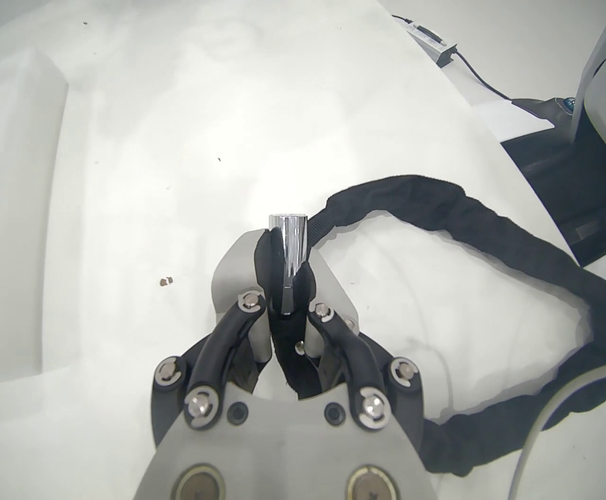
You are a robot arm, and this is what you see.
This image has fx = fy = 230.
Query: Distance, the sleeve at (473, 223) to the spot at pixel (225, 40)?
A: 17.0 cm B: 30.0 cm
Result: B
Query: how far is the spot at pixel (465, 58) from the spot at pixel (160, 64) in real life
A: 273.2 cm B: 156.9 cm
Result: B
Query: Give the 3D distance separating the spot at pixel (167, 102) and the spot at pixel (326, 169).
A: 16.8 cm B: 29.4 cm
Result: A
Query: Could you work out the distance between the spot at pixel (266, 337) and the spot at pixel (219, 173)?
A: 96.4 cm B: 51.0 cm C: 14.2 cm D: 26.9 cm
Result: C
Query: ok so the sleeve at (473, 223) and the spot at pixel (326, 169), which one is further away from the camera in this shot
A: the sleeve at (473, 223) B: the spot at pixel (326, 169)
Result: B
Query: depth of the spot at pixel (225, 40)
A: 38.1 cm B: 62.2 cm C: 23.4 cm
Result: C
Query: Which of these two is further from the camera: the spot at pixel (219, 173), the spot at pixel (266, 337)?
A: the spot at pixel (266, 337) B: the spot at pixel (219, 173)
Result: B
